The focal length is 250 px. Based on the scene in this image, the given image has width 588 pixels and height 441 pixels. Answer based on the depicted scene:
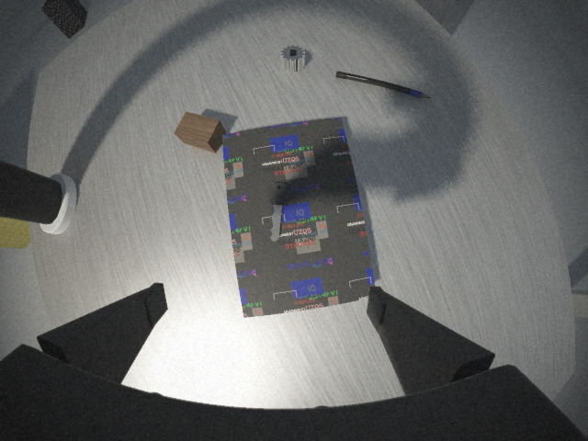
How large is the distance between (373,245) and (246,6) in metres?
0.413

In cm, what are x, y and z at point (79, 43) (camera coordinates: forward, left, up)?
(31.5, 48.3, 39.8)

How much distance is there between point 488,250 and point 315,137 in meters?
0.251

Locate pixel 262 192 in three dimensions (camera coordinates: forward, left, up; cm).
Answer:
(23.4, 3.0, 2.6)

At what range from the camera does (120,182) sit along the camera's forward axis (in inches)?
10.39

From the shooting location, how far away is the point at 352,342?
237 millimetres

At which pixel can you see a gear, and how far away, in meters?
(292,62), 0.258 meters

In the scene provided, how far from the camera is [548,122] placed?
122.2 centimetres

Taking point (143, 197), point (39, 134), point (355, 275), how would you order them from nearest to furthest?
point (355, 275)
point (143, 197)
point (39, 134)

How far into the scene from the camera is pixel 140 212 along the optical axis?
258 mm

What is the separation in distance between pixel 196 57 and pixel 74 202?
10.60 inches

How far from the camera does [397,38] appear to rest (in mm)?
291

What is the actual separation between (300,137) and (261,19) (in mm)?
238

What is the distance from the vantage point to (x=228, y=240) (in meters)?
0.253

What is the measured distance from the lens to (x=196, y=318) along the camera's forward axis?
0.242 meters

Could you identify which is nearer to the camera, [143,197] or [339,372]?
[339,372]

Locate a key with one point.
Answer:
(277,202)

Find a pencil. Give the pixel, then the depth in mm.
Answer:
[380,84], 270 mm

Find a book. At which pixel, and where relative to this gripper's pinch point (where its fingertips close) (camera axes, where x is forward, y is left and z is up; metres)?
[310, 223], offset (0.115, -0.029, 0.036)

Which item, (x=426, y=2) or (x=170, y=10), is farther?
(x=426, y=2)

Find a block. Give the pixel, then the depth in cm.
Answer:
[200, 131], 24.0 cm

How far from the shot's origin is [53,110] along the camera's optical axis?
11.36 inches
